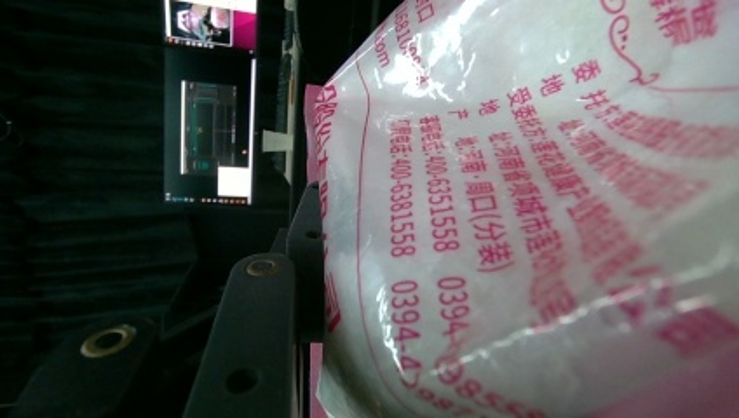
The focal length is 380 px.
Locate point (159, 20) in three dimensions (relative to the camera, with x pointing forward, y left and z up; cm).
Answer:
(190.0, 106.3, 96.0)

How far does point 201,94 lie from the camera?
1.95 m

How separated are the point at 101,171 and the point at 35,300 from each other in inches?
36.75

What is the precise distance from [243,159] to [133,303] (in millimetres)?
1286

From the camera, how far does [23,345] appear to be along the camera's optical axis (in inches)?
94.28

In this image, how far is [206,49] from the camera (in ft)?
6.31

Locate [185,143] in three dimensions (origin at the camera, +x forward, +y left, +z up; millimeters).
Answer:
(1966, 959, 343)

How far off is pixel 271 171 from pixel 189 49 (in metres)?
0.73

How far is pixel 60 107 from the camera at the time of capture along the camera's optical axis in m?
2.22

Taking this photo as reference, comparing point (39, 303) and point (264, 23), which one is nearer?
point (264, 23)

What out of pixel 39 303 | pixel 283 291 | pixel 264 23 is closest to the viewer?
pixel 283 291

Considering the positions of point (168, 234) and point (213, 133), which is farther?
point (168, 234)

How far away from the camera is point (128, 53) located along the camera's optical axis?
2.21m

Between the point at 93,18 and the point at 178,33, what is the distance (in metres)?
0.70

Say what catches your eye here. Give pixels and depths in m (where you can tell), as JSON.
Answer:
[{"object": "lit monitor", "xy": [210, 138], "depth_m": 1.975}, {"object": "bag", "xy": [539, 216]}]

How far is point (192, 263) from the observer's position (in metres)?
2.23

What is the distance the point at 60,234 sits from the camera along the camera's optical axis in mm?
2340

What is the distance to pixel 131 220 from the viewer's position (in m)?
2.37
